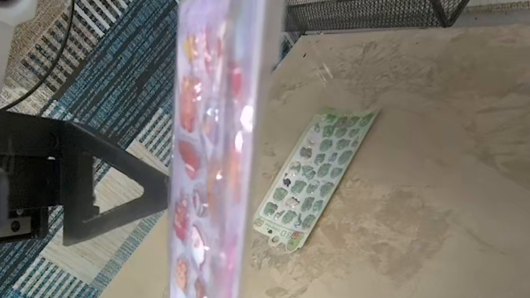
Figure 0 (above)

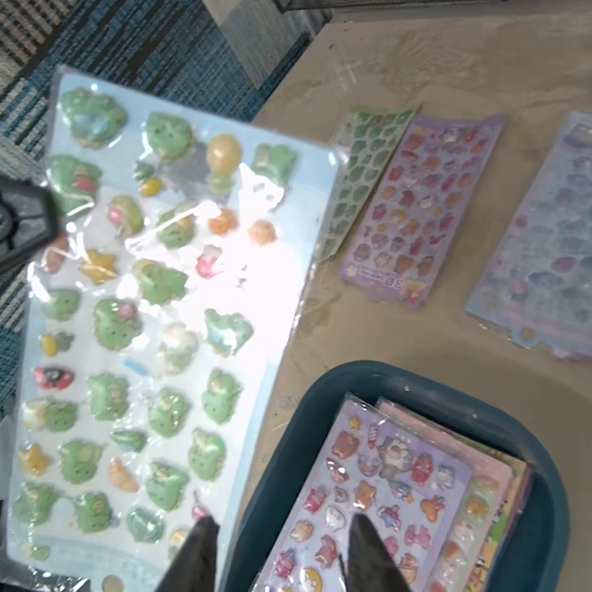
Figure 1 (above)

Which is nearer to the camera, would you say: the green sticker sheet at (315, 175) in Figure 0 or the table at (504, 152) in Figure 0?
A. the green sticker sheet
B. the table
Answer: B
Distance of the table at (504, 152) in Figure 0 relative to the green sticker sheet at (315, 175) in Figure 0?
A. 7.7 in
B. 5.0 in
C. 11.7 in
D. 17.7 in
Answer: A
